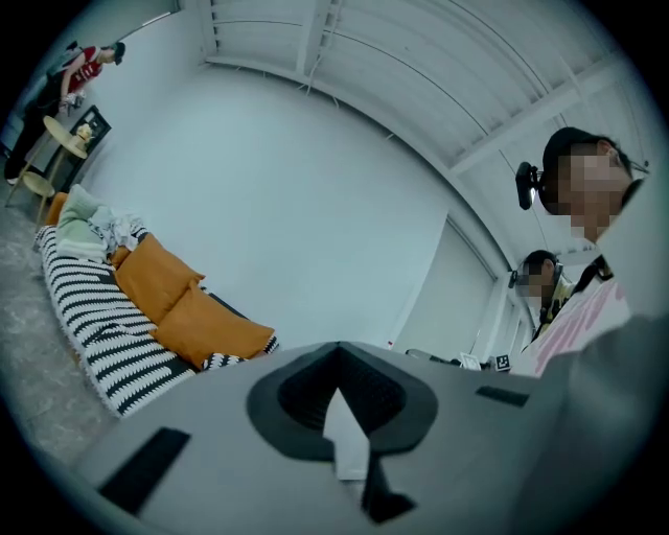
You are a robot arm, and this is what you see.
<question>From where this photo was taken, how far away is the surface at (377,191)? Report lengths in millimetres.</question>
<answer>1105 millimeters</answer>
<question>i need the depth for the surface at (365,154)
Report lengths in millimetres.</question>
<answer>1125 millimeters</answer>
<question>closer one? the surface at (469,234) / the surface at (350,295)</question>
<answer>the surface at (350,295)</answer>
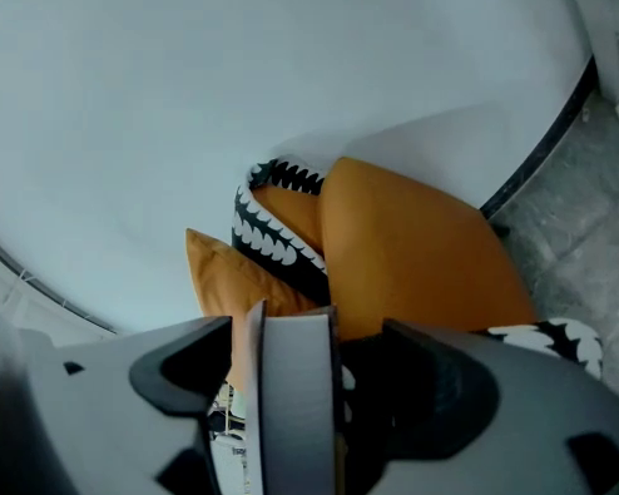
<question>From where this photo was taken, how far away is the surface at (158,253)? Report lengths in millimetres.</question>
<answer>422 millimeters</answer>
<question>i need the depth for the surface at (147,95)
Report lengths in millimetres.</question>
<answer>143 millimeters</answer>
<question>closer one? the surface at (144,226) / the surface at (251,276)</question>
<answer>the surface at (251,276)</answer>
